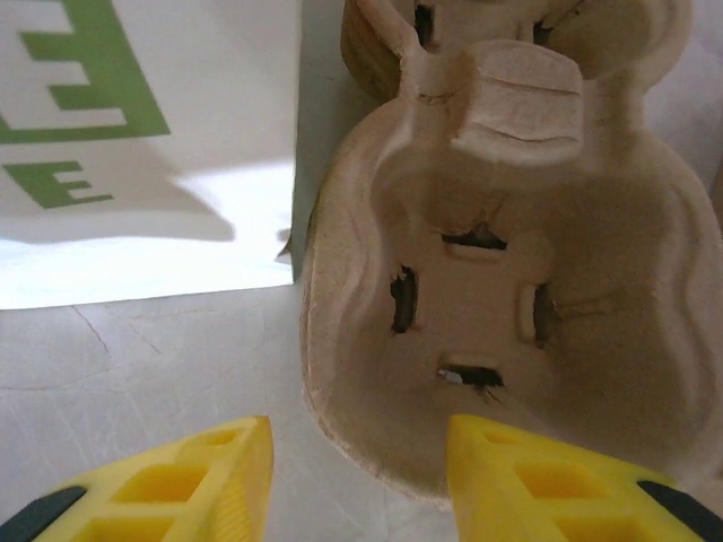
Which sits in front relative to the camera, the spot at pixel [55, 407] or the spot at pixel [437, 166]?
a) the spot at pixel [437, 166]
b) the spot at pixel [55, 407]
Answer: a)
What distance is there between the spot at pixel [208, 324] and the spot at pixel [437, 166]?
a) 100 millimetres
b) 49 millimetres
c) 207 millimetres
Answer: a)
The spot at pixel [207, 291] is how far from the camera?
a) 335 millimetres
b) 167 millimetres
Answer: b)
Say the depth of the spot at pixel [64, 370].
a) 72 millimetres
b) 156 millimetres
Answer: b)
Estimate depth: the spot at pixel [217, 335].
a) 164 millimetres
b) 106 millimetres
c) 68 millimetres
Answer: a)
